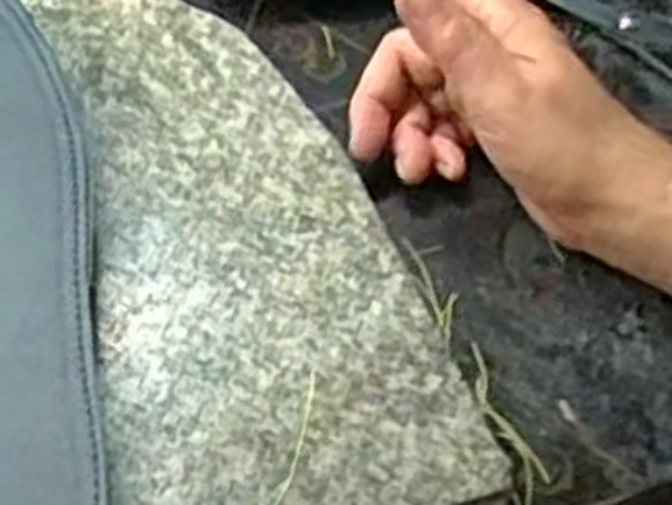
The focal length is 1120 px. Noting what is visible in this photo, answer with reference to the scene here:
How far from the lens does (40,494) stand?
0.321 m

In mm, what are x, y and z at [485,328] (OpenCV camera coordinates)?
(54, 28, 426)

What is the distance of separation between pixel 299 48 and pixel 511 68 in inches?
4.99

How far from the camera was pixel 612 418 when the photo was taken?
41.0cm

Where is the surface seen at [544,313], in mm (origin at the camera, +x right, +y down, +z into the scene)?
(76, 22, 433)

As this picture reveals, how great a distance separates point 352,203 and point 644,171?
0.102 m

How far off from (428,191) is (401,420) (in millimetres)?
111

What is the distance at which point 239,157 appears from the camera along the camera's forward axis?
43.7 centimetres

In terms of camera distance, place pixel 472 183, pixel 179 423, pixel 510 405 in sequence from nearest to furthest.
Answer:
1. pixel 179 423
2. pixel 510 405
3. pixel 472 183

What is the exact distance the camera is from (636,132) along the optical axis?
0.408m

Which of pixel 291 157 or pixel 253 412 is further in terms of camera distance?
pixel 291 157

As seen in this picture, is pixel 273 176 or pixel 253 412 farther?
pixel 273 176

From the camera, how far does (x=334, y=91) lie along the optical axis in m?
0.489

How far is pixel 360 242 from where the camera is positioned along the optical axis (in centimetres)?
41.8

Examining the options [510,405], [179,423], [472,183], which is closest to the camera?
[179,423]

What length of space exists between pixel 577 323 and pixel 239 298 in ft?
0.416

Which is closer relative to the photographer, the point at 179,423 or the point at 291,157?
the point at 179,423

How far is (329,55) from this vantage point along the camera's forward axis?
497 mm

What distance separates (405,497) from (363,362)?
0.049m

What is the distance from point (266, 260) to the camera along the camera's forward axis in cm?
41.0

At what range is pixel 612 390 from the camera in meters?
0.416

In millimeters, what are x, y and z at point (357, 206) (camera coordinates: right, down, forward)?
(7, -17, 427)

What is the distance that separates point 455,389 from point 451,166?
0.100 metres
